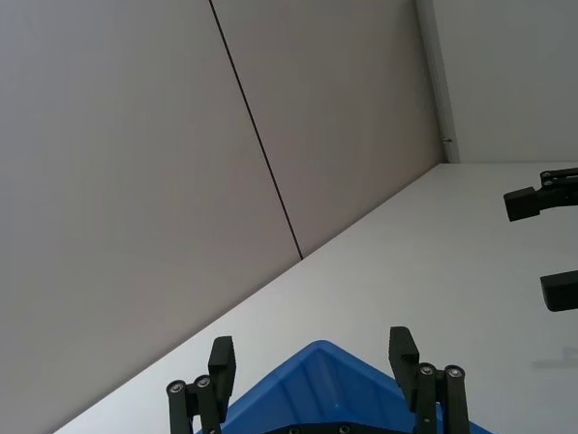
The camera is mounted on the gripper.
Estimate the true distance between the spot at pixel (472, 227) and the spot at pixel (439, 302). (in centimetres) Reply in plain English.
Measured point to point, the spot at pixel (472, 227) and the spot at pixel (439, 302) are 18.0 centimetres apart.

Estimate how far from the lens the spot at pixel (39, 266) is. (in centimetres) Reply in plain English.
From the lens, the spot at pixel (39, 266) is about 41.1 centimetres away.

Report the depth value at the spot at pixel (393, 396). (in centimetres) Reply in plain English.
The depth of the spot at pixel (393, 396) is 26.1 centimetres.

